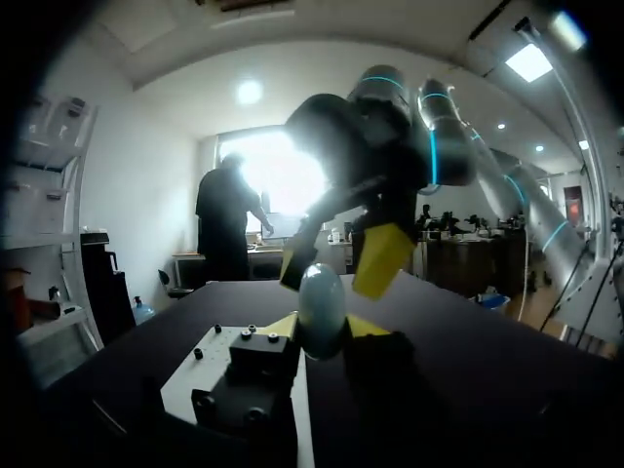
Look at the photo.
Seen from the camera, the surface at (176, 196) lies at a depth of 217.4 cm.
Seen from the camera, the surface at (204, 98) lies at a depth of 171.0 cm.
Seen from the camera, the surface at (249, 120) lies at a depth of 245.1 cm.
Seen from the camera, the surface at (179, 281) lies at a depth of 202.4 cm.
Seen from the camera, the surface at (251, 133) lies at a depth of 272.7 cm.
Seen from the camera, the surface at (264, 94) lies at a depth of 192.0 cm.
